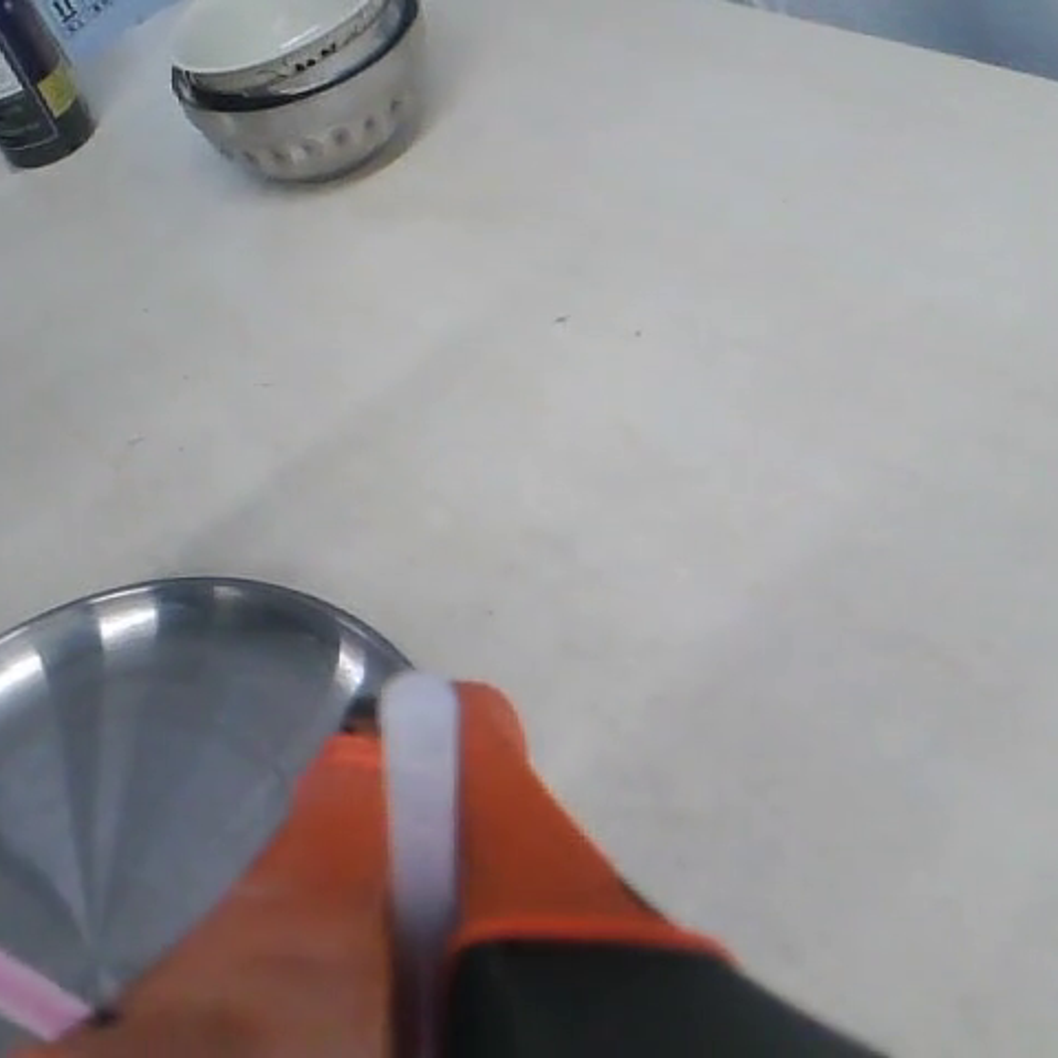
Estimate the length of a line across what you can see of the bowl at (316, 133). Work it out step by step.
Real size: about 11.2 cm
Edges: (210, 140), (419, 70)
Apparent size = sqrt((419 - 210)^2 + (140 - 70)^2) = 220 px
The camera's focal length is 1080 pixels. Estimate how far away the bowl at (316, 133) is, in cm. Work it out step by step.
Distance = focal length * real size / apparent size = 1080 * 11.2 / 220 = 55.0 cm
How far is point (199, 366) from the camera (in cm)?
50.3
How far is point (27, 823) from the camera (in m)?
0.359
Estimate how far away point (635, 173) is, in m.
0.499
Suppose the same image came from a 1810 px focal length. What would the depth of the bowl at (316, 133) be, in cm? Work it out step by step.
Distance = focal length * real size / apparent size = 1810 * 11.2 / 220 = 92.1 cm
